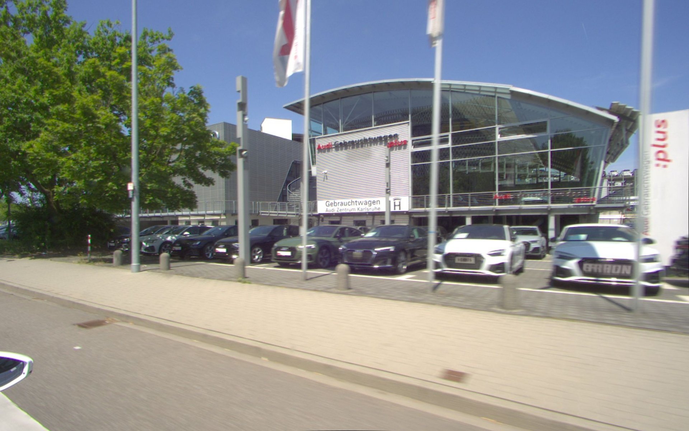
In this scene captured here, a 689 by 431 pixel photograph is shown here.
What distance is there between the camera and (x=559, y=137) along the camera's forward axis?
27790 mm

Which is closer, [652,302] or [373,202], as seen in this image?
[652,302]

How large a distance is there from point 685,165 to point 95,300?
1482 centimetres

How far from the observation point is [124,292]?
7340 millimetres

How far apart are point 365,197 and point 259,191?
17728 millimetres

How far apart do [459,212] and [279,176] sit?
1034 inches

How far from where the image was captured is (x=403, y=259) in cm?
970

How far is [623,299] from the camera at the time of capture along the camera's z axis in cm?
627

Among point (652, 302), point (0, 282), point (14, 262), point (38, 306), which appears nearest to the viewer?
point (652, 302)

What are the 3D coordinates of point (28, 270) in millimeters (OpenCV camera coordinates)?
(-9658, 1406, 10742)

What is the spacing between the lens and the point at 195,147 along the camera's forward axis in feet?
42.7

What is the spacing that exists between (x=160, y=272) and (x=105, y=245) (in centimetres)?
1301

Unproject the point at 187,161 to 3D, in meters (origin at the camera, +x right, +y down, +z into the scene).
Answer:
(-5.57, -2.06, 12.47)

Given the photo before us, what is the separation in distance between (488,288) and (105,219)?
2074 centimetres

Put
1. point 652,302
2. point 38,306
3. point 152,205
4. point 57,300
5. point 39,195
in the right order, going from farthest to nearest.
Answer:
point 39,195
point 152,205
point 57,300
point 38,306
point 652,302

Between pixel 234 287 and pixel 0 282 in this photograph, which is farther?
pixel 0 282

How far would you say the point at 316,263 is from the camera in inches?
428

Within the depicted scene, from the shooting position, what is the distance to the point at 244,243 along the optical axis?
450 inches

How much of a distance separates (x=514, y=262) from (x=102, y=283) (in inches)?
384

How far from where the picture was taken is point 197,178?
1331 cm

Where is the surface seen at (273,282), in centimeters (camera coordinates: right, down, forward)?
(-156, 127, 771)

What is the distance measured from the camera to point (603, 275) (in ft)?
22.6

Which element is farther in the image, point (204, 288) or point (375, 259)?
point (375, 259)
